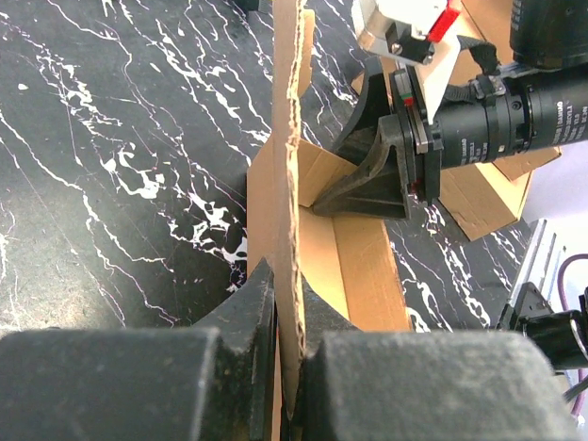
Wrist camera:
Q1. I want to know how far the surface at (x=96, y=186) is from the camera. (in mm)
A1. Approximately 237 mm.

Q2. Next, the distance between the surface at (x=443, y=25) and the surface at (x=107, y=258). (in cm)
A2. They're about 22.5 cm apart.

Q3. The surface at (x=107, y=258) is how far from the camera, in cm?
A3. The depth is 22.3 cm.

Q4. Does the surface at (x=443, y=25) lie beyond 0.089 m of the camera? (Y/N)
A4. Y

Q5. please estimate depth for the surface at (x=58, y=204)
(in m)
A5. Depth: 0.219 m.

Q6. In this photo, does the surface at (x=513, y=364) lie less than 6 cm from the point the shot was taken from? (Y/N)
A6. Y

